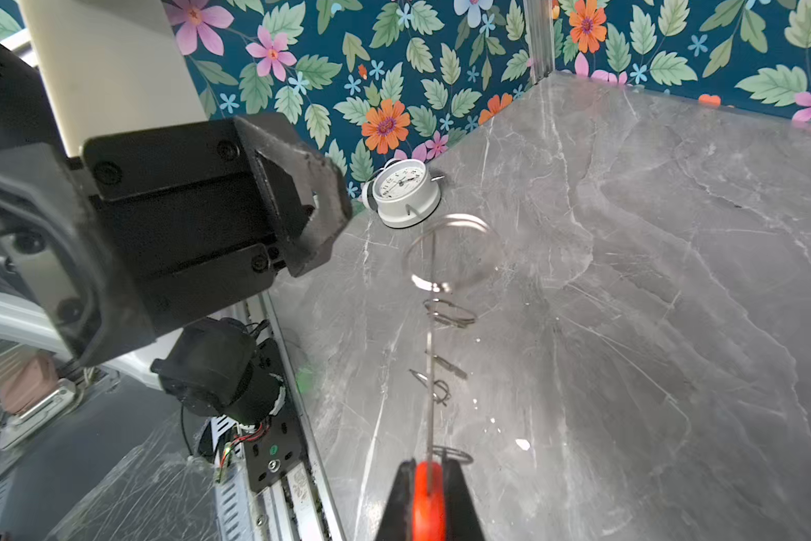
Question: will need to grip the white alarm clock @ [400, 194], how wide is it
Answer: 0.107 m

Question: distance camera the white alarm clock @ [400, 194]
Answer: 0.577 m

